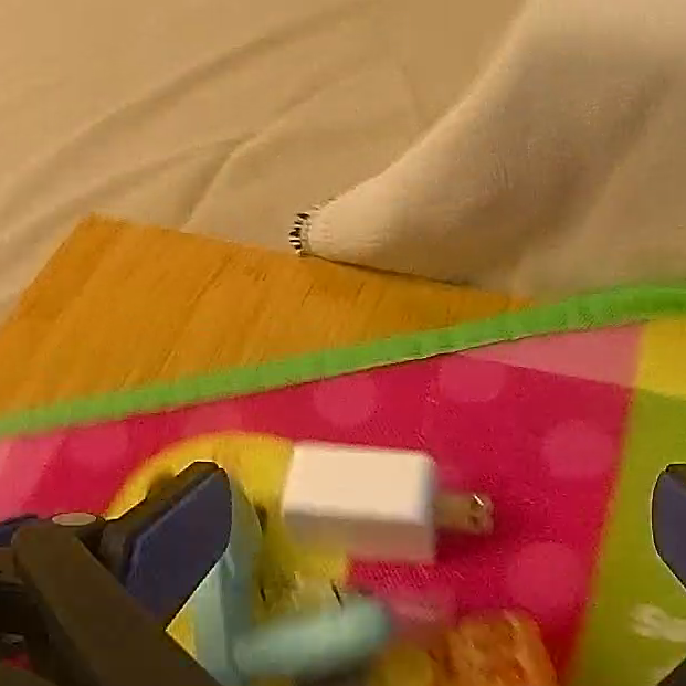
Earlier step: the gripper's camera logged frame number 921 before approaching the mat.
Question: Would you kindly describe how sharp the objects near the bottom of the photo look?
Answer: They look blurry, as if the camera or the objects were moving.

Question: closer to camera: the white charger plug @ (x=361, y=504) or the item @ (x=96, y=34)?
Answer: Measured from the camera, the closer of the white charger plug @ (x=361, y=504) and the item @ (x=96, y=34) is the white charger plug.

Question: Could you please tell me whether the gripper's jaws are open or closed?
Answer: Open

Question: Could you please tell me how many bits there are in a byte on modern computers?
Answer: Eight bits

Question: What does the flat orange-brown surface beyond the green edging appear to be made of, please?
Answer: It appears to be made of wood, or something with a wood-grain finish.

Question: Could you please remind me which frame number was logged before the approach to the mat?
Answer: The frame number logged was 921.

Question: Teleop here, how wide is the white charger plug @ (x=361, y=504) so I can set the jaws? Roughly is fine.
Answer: The width across the white charger plug @ (x=361, y=504) works out to 0.03 meters.

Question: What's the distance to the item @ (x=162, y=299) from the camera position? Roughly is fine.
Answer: The camera is separated from the item @ (x=162, y=299) by 0.32 meters.

